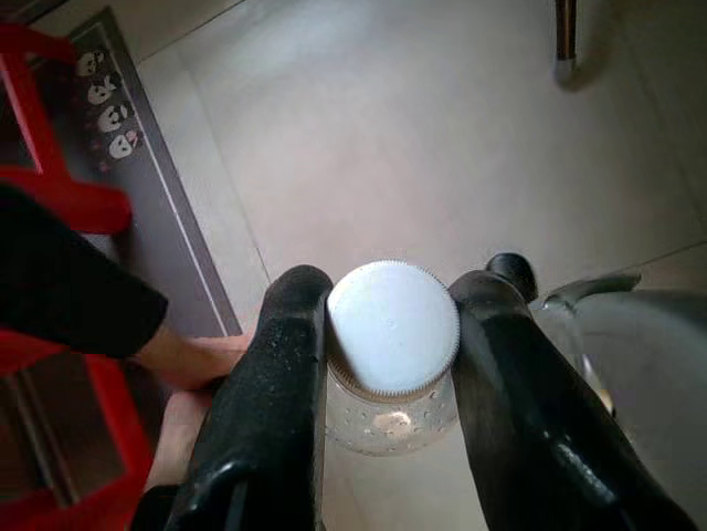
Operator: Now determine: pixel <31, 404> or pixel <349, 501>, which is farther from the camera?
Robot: pixel <31, 404>
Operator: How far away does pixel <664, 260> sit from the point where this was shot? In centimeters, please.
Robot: 57.0
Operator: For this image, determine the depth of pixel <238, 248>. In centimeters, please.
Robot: 72.0
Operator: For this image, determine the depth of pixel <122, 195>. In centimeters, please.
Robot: 77.9
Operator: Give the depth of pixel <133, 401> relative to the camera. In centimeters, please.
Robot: 72.9
